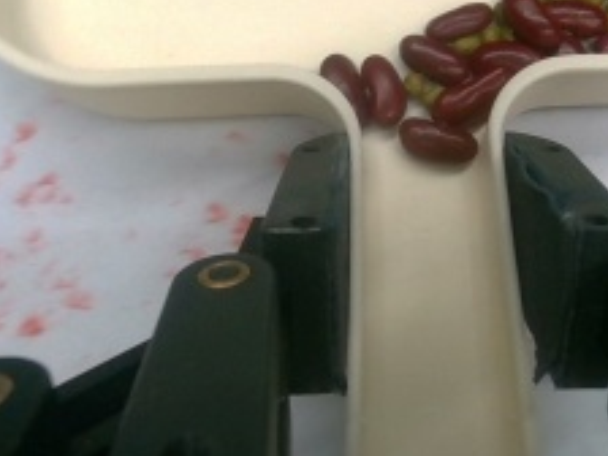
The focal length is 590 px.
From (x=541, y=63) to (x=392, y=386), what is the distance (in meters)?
0.058

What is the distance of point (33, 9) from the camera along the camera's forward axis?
12.7 cm

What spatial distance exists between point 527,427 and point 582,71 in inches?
2.24

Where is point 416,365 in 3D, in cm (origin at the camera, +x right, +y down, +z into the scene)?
(1.9, 2.2, 9.5)

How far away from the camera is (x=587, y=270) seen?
0.065 metres

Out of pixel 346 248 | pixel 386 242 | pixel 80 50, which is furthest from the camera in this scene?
pixel 80 50

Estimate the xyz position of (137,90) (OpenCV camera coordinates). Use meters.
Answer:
(-0.028, -0.023, 0.105)

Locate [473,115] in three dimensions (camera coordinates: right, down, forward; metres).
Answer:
(0.031, -0.020, 0.103)

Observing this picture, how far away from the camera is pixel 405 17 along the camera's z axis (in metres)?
0.118

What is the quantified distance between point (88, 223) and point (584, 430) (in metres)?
0.102

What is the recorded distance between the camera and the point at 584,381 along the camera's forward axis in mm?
71

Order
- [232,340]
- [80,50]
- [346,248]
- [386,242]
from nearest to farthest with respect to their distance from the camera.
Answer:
[232,340] → [346,248] → [386,242] → [80,50]

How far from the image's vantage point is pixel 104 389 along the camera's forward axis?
64mm

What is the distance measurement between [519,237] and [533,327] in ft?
0.043

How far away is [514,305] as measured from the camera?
3.57 inches

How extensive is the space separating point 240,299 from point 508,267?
48 mm

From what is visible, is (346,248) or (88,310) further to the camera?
(88,310)

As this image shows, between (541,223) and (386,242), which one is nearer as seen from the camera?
(541,223)

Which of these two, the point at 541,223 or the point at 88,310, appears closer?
the point at 541,223

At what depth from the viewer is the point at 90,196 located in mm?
127

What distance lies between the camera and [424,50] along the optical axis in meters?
0.105

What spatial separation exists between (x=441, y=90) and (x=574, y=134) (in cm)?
2.7

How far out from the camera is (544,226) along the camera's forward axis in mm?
73
